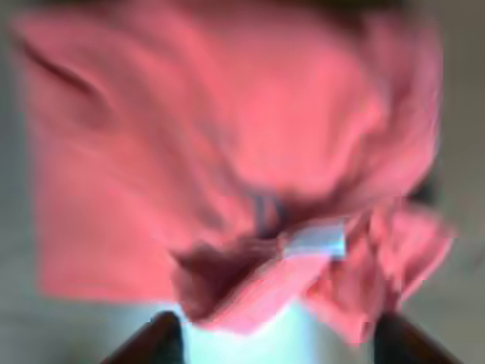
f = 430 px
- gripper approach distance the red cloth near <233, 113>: 0.143 m
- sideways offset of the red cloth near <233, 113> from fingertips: 0.023 m left
